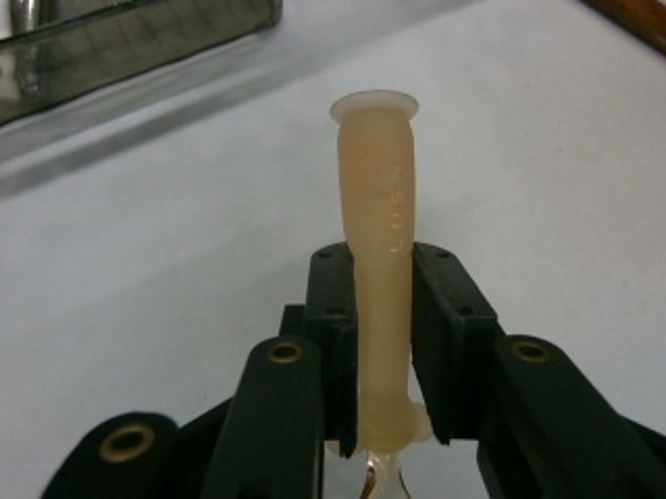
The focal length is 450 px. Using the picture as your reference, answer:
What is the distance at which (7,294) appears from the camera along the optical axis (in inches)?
5.36

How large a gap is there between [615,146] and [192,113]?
0.166m

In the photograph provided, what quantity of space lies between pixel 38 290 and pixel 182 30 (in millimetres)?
96

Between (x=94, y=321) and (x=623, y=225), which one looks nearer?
(x=94, y=321)

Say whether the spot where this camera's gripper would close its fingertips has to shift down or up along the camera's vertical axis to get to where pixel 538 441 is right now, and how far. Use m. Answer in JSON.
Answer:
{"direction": "down", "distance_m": 0.016}

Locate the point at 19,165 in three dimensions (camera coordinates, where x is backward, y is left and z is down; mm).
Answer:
(-149, 103, -28)

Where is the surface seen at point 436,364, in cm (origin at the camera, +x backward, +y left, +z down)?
(-7.6, -1.7, 1.9)

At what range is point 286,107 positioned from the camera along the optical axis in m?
0.168

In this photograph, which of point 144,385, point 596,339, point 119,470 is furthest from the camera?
point 596,339

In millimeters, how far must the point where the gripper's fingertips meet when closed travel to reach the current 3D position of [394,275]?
25

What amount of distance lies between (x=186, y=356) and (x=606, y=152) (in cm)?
17.5

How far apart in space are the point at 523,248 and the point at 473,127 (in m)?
0.051

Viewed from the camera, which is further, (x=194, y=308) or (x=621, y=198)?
(x=621, y=198)

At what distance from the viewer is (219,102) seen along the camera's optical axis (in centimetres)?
16.5

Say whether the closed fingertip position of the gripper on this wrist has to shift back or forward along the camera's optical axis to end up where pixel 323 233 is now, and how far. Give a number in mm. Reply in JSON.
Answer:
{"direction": "forward", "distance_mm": 42}

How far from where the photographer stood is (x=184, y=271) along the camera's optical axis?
144 mm

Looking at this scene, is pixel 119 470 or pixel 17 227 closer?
pixel 119 470

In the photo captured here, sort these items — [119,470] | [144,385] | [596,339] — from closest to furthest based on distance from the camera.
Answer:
[119,470] → [144,385] → [596,339]

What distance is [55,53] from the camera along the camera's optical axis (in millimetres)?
136

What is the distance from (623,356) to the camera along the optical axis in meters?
0.152

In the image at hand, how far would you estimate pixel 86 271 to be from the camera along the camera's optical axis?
141 millimetres

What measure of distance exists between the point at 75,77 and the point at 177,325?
0.088m

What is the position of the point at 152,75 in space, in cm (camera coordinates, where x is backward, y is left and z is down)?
(-16.4, 6.5, -6.3)

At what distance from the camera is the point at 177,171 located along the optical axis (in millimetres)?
155

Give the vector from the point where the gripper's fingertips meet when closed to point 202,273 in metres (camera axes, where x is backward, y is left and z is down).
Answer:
(-0.033, 0.054, 0.001)

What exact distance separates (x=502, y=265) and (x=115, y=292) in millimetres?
128

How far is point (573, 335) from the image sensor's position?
152 mm
